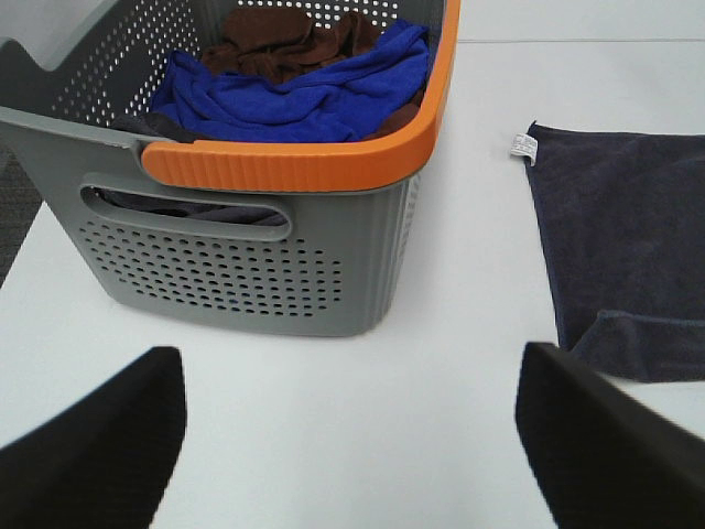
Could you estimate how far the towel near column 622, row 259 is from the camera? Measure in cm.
45.9
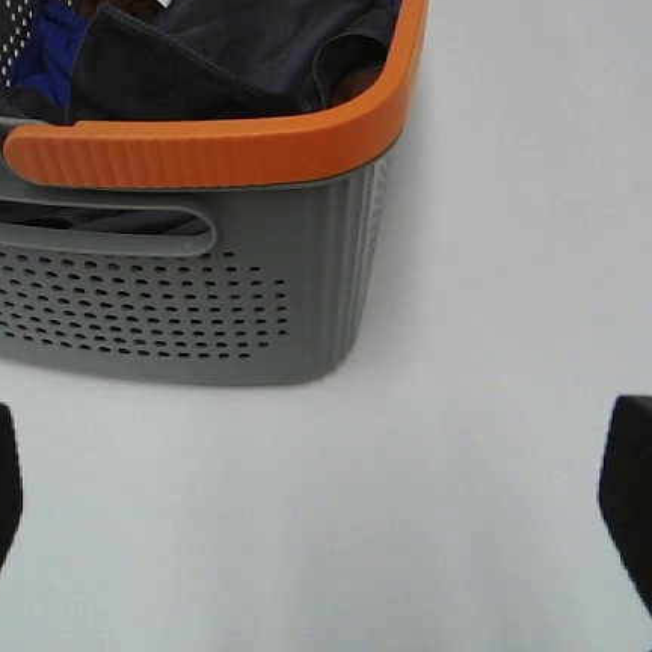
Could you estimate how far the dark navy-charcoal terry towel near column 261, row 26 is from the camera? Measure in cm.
51.7
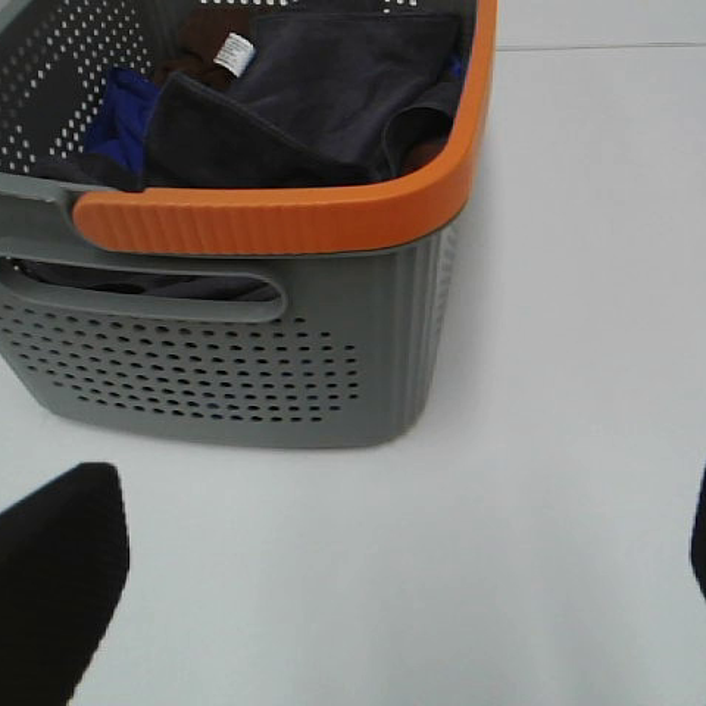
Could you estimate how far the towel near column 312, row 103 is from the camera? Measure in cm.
51.5
